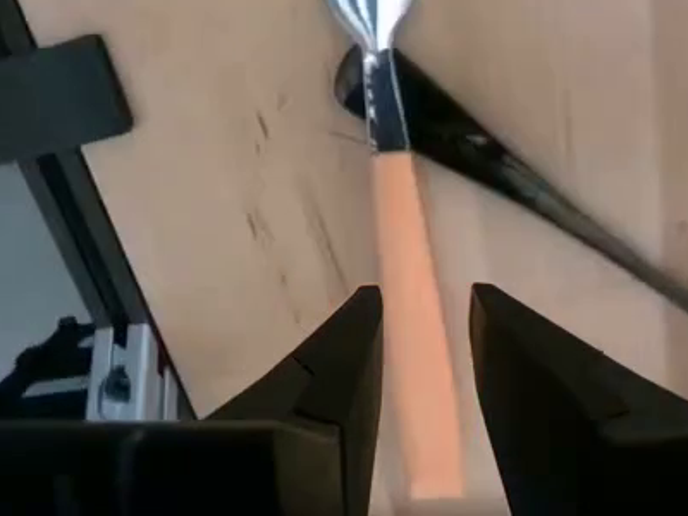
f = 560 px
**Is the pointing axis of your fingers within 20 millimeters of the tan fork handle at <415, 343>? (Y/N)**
N

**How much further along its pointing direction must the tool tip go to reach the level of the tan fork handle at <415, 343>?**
3.2 centimeters

